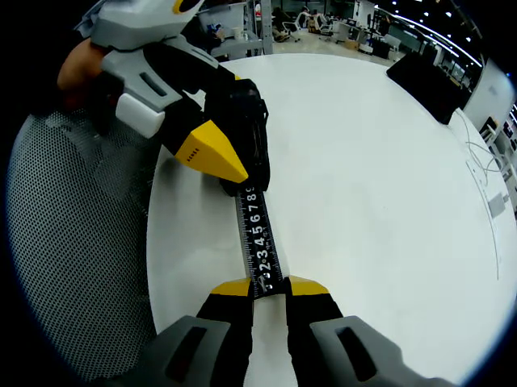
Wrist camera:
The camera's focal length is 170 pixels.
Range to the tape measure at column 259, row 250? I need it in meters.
roughly 0.124 meters

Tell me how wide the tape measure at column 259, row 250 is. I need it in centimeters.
roughly 2.5 centimeters

